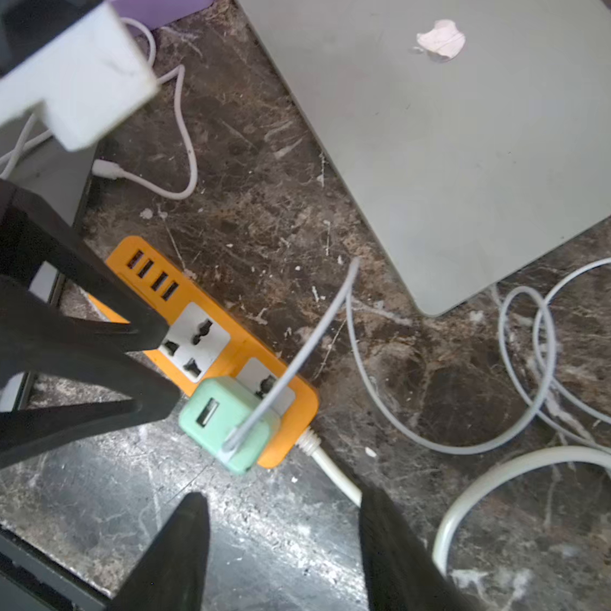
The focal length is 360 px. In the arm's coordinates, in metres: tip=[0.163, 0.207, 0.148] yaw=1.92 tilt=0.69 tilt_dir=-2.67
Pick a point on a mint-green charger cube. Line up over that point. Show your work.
Mint-green charger cube: at (227, 424)
Going straight down, the gripper lands at: (307, 444)
Error right in the image ~ -0.033 m
Error up in the image ~ 0.014 m
Image right, in the arm's axes = (cos(yaw), sin(yaw)) = (cos(1.92), sin(1.92)) = (-0.342, 0.940)
Image up, in the arm's axes = (-sin(yaw), cos(yaw)) = (-0.940, -0.342)
Move = error right * image right + error up * image up = -0.033 * (-0.342, 0.940) + 0.014 * (-0.940, -0.342) = (-0.002, -0.036) m
Target = tip + move = (0.163, 0.207) + (-0.002, -0.036) = (0.161, 0.171) m
Distance to move = sqrt((-0.002)**2 + (-0.036)**2) = 0.036 m
Already lined up (within 0.02 m)? 0.036 >= 0.02, so no
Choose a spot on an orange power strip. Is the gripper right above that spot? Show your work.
Orange power strip: at (300, 424)
Going straight down, the gripper lands at: (307, 444)
Error right in the image ~ -0.003 m
Error up in the image ~ 0.012 m
Image right, in the arm's axes = (cos(yaw), sin(yaw)) = (cos(1.92), sin(1.92)) = (-0.342, 0.940)
Image up, in the arm's axes = (-sin(yaw), cos(yaw)) = (-0.940, -0.342)
Move = error right * image right + error up * image up = -0.003 * (-0.342, 0.940) + 0.012 * (-0.940, -0.342) = (-0.010, -0.007) m
Target = tip + move = (0.163, 0.207) + (-0.010, -0.007) = (0.153, 0.200) m
Distance to move = sqrt((-0.010)**2 + (-0.007)**2) = 0.012 m
Lined up (within 0.02 m)? 0.012 < 0.02, so yes
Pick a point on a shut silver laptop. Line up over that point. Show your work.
Shut silver laptop: at (468, 136)
Going straight down, the gripper lands at: (307, 444)
Error right in the image ~ 0.108 m
Error up in the image ~ 0.183 m
Image right, in the arm's axes = (cos(yaw), sin(yaw)) = (cos(1.92), sin(1.92)) = (-0.342, 0.940)
Image up, in the arm's axes = (-sin(yaw), cos(yaw)) = (-0.940, -0.342)
Move = error right * image right + error up * image up = 0.108 * (-0.342, 0.940) + 0.183 * (-0.940, -0.342) = (-0.209, 0.039) m
Target = tip + move = (0.163, 0.207) + (-0.209, 0.039) = (-0.046, 0.246) m
Distance to move = sqrt((-0.209)**2 + 0.039**2) = 0.213 m
Already lined up (within 0.02 m)? 0.213 >= 0.02, so no
